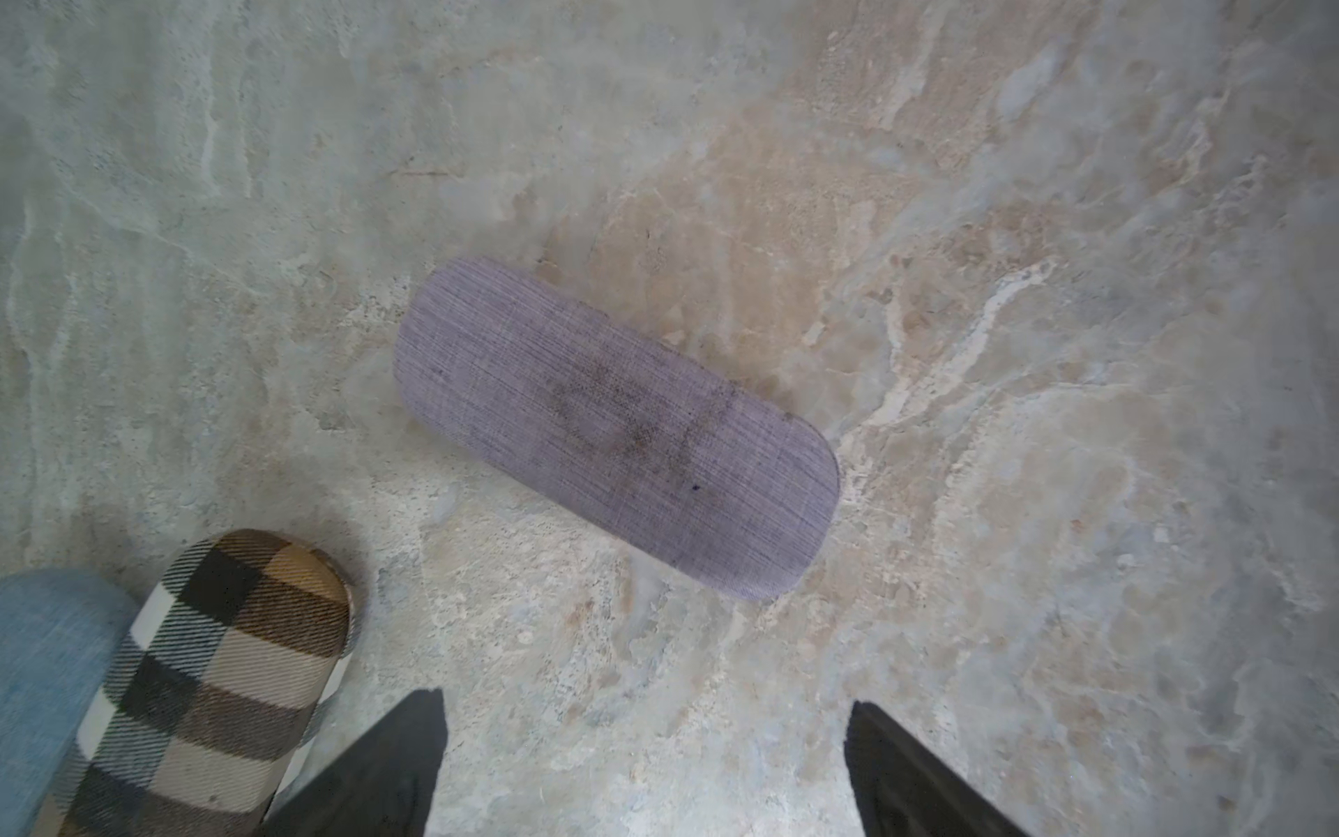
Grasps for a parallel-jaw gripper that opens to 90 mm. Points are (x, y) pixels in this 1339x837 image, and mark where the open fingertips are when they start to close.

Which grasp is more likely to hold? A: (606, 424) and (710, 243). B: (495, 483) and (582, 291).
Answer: B

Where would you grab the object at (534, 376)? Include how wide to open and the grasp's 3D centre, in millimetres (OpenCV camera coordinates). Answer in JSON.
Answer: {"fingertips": [[559, 533], [665, 324]], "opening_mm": 81, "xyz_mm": [-14, -4, 172]}

